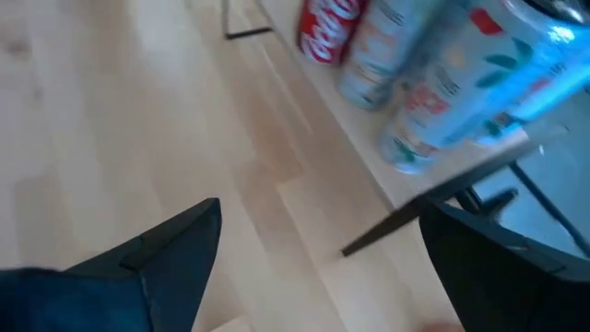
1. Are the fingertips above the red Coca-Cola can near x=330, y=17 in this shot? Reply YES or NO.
NO.
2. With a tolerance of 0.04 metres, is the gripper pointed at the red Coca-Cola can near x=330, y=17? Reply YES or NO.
NO
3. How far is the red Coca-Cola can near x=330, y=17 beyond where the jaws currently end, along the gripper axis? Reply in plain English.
The red Coca-Cola can near x=330, y=17 lies ahead of the gripper tips, along the gripper axis, by 19.6 centimetres.
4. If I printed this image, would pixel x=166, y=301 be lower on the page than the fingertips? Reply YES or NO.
YES.
